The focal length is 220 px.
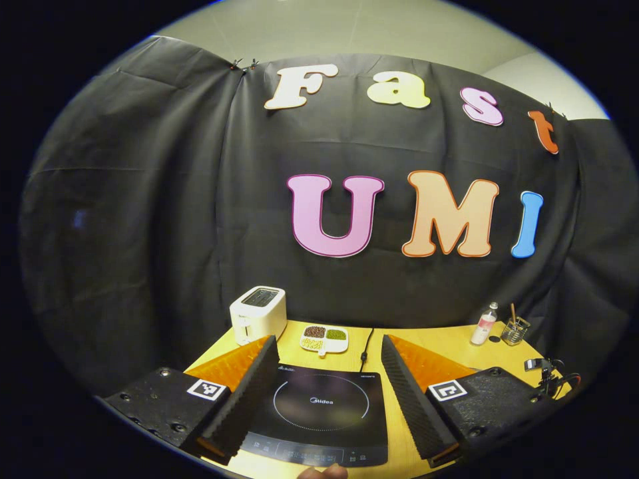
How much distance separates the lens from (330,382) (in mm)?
377

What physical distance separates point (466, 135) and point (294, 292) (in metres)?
0.886

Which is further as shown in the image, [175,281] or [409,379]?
[175,281]

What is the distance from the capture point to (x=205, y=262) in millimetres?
724

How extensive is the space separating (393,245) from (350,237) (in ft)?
0.462

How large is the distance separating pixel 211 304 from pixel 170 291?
0.633 ft

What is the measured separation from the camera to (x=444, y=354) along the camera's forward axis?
498mm

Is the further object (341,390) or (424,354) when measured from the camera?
(341,390)

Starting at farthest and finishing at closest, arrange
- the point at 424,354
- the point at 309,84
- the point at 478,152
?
1. the point at 309,84
2. the point at 478,152
3. the point at 424,354

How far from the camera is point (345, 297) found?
0.709 m

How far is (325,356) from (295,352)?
91 millimetres

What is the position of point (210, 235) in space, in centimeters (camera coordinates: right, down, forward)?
(-41.6, -1.7, 73.8)

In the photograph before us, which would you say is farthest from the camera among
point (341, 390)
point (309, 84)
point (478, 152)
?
point (309, 84)

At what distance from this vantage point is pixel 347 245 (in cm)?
67.0

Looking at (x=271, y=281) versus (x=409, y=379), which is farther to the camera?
(x=271, y=281)

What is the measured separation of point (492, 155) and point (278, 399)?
1.001 metres

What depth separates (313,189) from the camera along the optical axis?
25.64 inches

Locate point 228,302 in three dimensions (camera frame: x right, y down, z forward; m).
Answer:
(-0.379, 0.292, 0.790)

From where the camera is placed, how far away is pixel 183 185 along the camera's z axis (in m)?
0.613

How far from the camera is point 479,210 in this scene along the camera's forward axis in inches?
21.61

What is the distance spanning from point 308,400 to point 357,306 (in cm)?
43.8

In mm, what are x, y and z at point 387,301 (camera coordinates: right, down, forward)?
(233, 243, 684)

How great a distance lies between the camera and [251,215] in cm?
71.9
